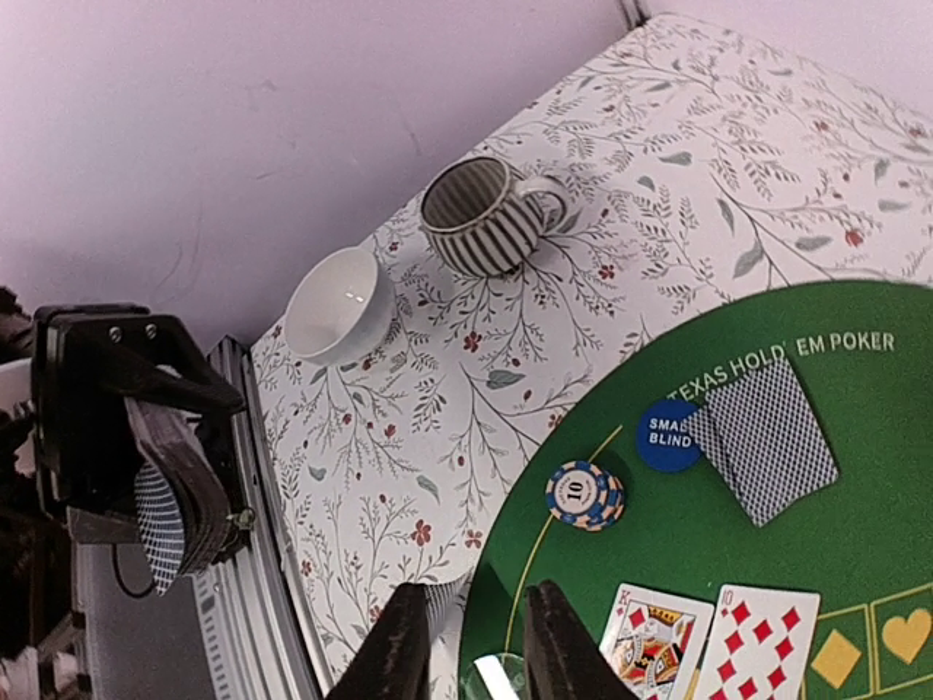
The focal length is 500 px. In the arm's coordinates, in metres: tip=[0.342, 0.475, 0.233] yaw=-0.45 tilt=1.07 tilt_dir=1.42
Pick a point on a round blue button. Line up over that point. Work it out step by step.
Round blue button: pixel (665, 444)
Where the gripper would land: (652, 602)
Offset right in the picture ≈ 0.022 m
Offset up in the picture ≈ 0.097 m
Picture right, in the arm's axes = (cos(yaw), sin(yaw)) = (cos(-0.45), sin(-0.45)) = (0.900, -0.435)
Picture up, in the arm's axes = (-sin(yaw), cos(yaw)) = (0.435, 0.900)
Move = offset right × picture right + offset up × picture up = 0.022 × (0.900, -0.435) + 0.097 × (0.435, 0.900) = (0.062, 0.078) m
Target = tip + move = (0.342, 0.475) + (0.062, 0.078) = (0.404, 0.553) m
Length of the move = √(0.062² + 0.078²) = 0.100 m
Lined up before the move (within 0.02 m)? 0.100 ≥ 0.02, so no
